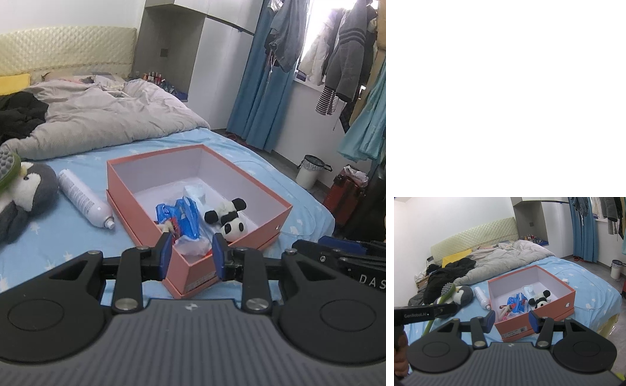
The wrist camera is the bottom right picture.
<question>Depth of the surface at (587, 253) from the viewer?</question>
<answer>roughly 179 cm</answer>
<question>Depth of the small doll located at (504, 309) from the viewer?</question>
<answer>roughly 46 cm</answer>
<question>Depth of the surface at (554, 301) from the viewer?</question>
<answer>roughly 33 cm</answer>
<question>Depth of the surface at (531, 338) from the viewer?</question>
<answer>roughly 36 cm</answer>
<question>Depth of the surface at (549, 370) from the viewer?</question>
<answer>roughly 4 cm</answer>
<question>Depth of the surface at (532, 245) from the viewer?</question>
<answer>roughly 127 cm</answer>
